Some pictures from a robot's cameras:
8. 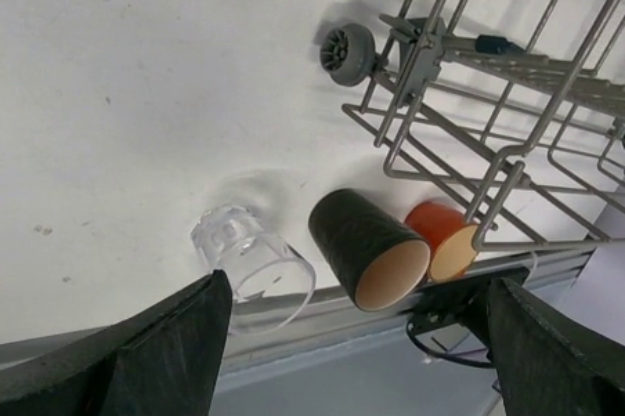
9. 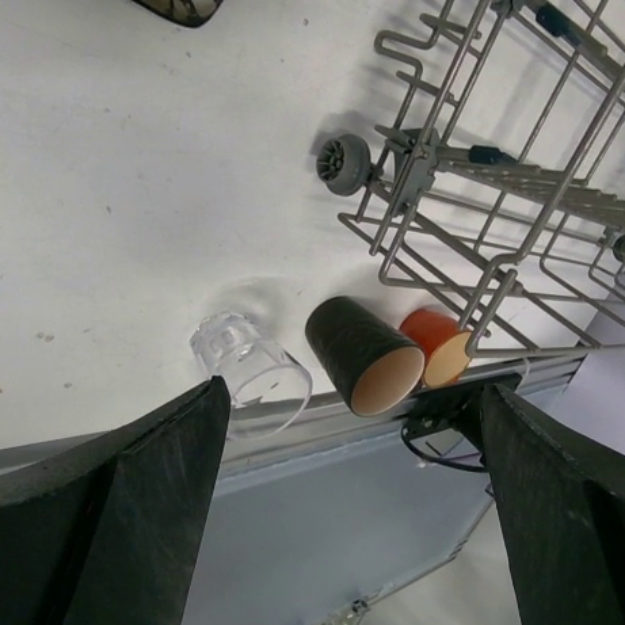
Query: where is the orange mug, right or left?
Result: Right.
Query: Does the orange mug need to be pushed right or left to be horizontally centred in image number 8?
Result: Left.
